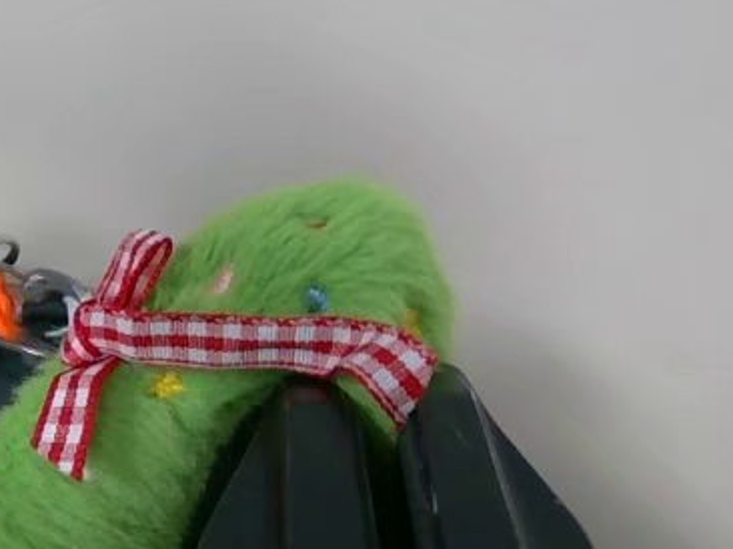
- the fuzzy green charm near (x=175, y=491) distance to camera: 8.6 centimetres.
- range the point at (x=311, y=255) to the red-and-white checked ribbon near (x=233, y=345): 1.5 centimetres.
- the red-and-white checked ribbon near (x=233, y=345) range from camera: 8.6 centimetres.
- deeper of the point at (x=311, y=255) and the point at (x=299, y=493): The point at (x=311, y=255).
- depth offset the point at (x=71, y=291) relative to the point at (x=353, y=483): 6.3 centimetres.
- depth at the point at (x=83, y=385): 8.7 centimetres.
